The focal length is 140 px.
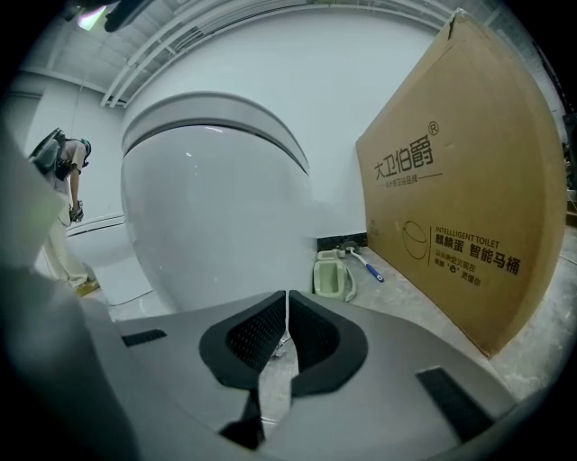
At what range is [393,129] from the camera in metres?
0.32

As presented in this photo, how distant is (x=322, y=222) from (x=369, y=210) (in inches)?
11.12

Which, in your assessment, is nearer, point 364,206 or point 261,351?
point 261,351

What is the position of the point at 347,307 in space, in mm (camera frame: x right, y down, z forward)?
(37, 51, 76)

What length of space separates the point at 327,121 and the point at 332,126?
1.82 inches

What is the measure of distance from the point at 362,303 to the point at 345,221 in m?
0.53

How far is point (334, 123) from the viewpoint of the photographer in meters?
0.70

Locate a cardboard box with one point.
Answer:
(461,180)

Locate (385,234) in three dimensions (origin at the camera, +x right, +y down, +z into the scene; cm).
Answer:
(43.6, 3.6, 54.5)

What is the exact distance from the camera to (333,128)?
0.71 meters

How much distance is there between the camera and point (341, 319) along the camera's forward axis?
0.207ft

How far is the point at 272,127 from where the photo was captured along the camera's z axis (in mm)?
191

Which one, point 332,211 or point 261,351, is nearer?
point 261,351

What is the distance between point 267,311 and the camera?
79 millimetres

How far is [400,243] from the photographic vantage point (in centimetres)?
42.4

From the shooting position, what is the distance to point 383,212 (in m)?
0.53

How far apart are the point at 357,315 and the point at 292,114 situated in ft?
3.32

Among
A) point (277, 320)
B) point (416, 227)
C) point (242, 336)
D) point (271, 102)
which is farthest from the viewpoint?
point (271, 102)
